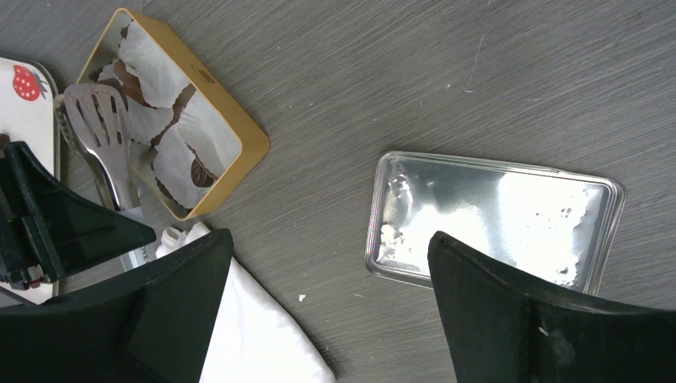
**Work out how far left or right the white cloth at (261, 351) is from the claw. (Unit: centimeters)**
left by 7.6

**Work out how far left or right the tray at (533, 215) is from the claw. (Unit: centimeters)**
right by 17.3

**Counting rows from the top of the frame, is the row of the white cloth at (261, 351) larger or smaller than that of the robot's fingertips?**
larger

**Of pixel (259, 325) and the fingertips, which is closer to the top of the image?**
the fingertips

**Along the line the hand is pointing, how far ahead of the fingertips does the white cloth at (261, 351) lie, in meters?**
0.030

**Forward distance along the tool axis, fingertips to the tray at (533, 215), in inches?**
3.6

